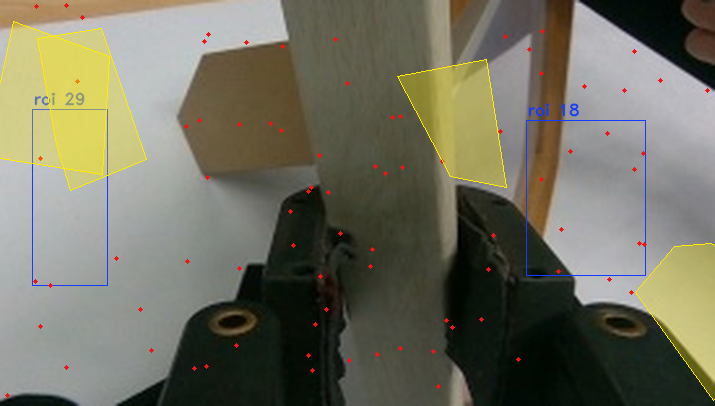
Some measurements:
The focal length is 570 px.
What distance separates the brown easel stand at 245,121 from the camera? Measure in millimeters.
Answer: 257 mm
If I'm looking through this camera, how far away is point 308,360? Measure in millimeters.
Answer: 79 mm
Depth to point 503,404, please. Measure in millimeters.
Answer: 80 mm
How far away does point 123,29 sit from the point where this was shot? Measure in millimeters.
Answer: 355 mm
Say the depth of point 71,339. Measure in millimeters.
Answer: 210 mm
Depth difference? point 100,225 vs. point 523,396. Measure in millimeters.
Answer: 169 mm
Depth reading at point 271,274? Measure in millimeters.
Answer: 77 mm
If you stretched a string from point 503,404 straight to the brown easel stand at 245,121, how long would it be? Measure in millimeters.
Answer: 202 mm
